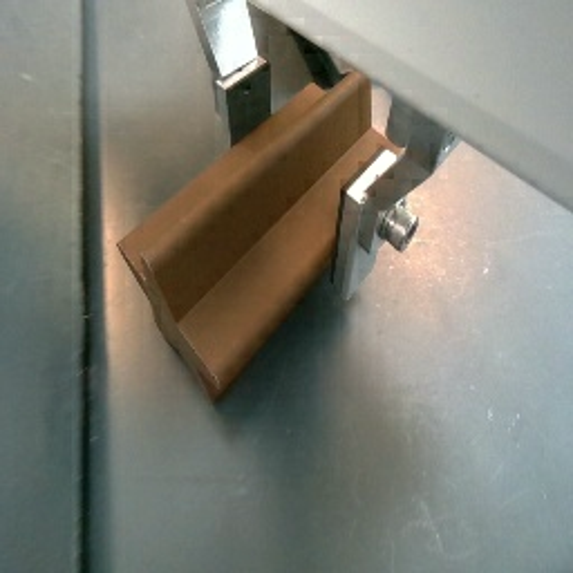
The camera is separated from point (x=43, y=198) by 14.4cm.
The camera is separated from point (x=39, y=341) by 11.8cm.
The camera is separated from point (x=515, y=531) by 11.4cm.
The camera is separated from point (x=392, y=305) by 15.0cm.
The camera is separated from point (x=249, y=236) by 13.1cm.
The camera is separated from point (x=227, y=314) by 12.1cm.
